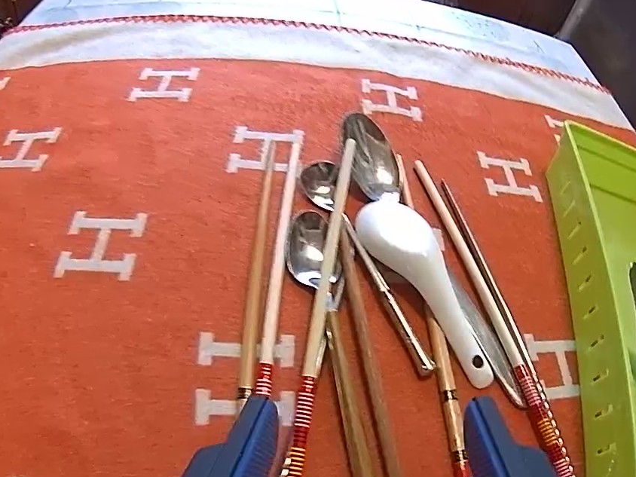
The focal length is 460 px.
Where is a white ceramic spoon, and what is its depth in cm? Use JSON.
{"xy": [414, 265], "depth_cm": 24.2}
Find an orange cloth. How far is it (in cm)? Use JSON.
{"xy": [31, 288], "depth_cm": 20.0}
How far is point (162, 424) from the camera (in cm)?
18.6
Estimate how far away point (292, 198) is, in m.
0.266
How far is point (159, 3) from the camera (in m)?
0.376
